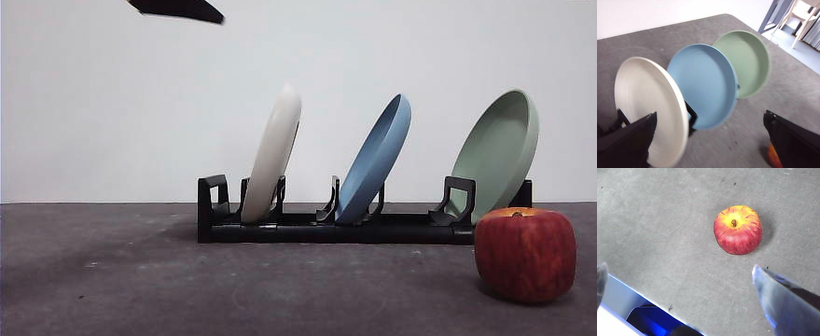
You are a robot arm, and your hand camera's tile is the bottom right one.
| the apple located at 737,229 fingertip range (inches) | 7 |
